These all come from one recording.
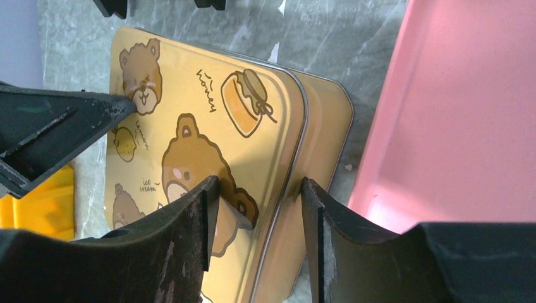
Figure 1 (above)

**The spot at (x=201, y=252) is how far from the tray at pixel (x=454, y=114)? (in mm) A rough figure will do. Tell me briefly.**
Roughly 137 mm in a straight line.

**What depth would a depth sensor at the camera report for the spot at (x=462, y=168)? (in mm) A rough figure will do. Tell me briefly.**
The spot at (x=462, y=168) sits about 139 mm away.

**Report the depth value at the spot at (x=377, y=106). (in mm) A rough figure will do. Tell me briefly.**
Roughly 161 mm from the viewpoint.

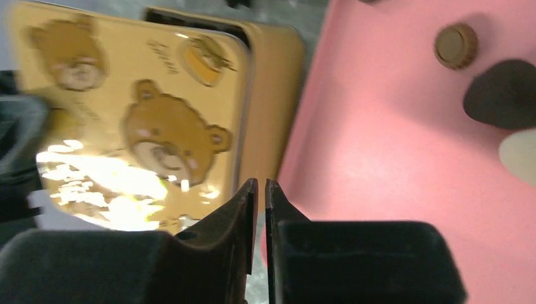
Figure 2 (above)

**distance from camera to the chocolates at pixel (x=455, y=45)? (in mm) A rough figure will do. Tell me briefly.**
About 147 mm.

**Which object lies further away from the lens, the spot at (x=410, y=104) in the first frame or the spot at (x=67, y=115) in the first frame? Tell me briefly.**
The spot at (x=67, y=115) in the first frame is deeper.

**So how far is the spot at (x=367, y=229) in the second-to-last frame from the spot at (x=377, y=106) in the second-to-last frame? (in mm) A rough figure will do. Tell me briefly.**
roughly 103 mm

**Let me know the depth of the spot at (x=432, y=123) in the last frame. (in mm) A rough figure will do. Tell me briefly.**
Roughly 170 mm.

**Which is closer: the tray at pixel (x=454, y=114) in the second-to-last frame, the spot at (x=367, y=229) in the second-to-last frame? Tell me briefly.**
The spot at (x=367, y=229) in the second-to-last frame is closest.

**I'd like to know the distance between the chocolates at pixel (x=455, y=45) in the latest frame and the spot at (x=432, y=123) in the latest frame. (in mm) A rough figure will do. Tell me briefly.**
About 46 mm apart.

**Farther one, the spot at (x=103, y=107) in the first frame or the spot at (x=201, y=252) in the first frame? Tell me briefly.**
The spot at (x=103, y=107) in the first frame.

